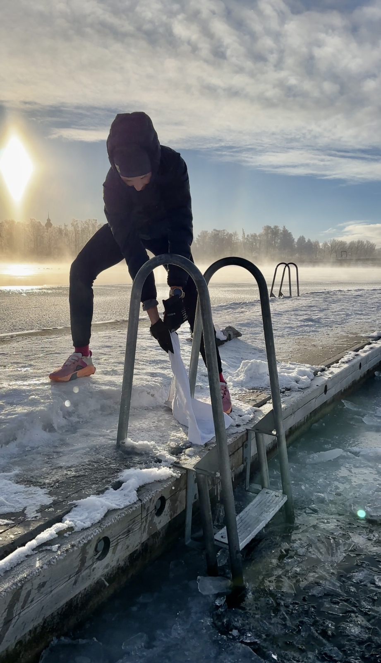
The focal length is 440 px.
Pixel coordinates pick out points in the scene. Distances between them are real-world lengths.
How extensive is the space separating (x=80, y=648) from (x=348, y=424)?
315cm

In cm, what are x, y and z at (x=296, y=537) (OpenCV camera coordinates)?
(57, 110, 235)

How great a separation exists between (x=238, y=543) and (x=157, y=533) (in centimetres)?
43

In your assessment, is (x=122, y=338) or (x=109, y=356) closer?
(x=109, y=356)

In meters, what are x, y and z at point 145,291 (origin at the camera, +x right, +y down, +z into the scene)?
(-0.28, -0.25, 2.75)

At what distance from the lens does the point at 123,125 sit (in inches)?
100

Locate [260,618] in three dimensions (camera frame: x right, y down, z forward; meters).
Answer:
(0.29, 1.19, 1.83)

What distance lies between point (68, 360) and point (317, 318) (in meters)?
5.70

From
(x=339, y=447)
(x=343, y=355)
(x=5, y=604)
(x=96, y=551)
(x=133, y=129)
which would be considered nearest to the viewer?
(x=5, y=604)

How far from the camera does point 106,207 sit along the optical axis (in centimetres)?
282

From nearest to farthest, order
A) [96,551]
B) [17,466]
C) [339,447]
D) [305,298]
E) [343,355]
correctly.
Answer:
1. [96,551]
2. [17,466]
3. [339,447]
4. [343,355]
5. [305,298]

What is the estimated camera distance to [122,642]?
173 centimetres

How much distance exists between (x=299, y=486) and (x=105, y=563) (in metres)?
1.59

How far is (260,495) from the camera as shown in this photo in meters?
2.38

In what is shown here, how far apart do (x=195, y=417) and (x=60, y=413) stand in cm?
82

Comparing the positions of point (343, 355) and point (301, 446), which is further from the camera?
point (343, 355)

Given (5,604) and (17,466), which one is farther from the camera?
(17,466)

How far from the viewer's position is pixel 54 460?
2178 millimetres

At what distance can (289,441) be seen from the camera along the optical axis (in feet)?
11.7

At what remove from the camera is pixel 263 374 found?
3990 mm

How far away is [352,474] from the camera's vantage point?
3.10 m

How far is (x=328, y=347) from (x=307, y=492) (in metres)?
2.86

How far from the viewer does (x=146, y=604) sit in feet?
6.32
